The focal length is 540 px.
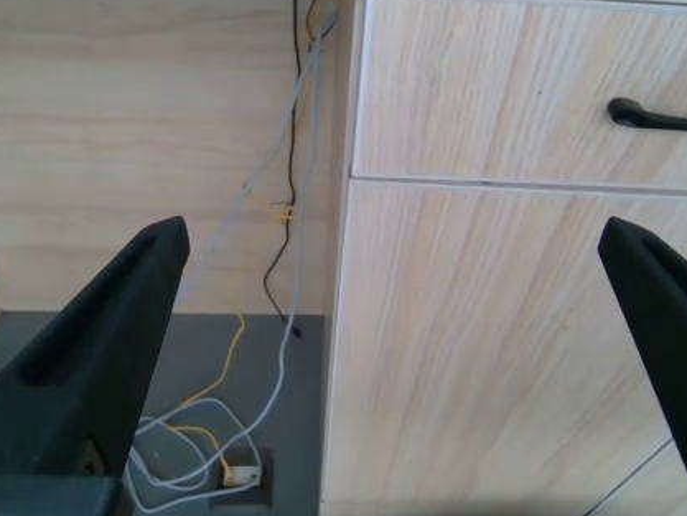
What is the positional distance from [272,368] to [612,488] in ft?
2.26

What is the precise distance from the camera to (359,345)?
52.2 cm

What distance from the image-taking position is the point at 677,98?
330 mm

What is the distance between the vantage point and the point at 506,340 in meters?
0.52

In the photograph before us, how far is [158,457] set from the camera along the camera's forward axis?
109.3 centimetres

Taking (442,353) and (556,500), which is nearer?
(442,353)

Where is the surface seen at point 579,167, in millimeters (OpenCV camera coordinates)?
(158, -59, 368)

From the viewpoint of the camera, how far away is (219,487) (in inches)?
41.84

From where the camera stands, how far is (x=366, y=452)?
70.1 centimetres

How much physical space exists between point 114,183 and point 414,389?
719 millimetres

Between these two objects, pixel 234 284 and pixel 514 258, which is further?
pixel 234 284

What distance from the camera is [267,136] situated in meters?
0.95

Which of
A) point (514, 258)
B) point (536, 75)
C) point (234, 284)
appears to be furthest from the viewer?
point (234, 284)

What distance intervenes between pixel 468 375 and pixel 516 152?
27.8 centimetres

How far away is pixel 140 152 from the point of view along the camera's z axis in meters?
0.98

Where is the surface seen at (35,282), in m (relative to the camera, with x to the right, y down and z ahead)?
(-0.670, 0.057, 1.235)

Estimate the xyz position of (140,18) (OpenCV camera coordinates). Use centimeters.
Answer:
(-29.0, -34.2, 81.1)

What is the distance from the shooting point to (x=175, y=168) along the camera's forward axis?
1.00 metres

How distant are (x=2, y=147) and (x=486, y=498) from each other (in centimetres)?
98.3

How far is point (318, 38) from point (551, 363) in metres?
0.54

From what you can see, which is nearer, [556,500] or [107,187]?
[556,500]

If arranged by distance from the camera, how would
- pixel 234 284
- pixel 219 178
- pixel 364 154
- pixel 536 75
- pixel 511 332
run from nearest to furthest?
1. pixel 536 75
2. pixel 364 154
3. pixel 511 332
4. pixel 219 178
5. pixel 234 284

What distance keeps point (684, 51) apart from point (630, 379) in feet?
1.22
